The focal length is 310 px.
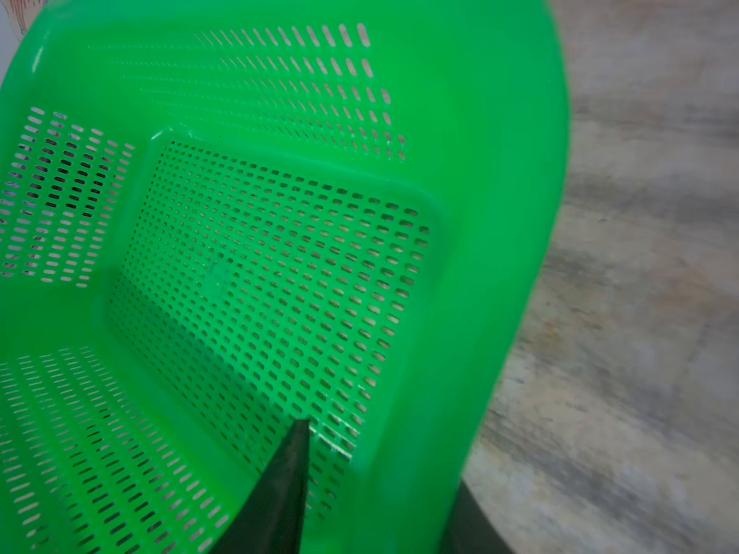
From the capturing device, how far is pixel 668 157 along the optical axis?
0.128 meters

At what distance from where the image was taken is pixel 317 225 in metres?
0.187

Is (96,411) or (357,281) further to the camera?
(96,411)

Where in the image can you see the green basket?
(524, 241)

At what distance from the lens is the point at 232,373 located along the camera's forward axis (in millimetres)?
205

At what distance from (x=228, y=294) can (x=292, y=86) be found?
0.455 ft

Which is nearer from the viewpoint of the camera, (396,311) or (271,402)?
(396,311)

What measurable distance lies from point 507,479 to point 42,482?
0.234 metres

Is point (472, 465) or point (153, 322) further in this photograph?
point (153, 322)

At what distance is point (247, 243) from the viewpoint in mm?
213

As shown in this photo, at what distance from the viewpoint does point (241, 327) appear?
0.207 meters

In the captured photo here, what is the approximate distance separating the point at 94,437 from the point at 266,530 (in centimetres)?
20.7

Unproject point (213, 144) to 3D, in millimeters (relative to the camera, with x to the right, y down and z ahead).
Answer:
(-127, -101, 243)

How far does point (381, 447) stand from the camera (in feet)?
0.243

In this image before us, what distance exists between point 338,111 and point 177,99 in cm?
16.0

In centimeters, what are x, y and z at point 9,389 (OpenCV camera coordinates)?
(-24.8, 7.3, 20.6)

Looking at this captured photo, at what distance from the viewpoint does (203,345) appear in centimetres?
22.0

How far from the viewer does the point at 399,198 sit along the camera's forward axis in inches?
6.48
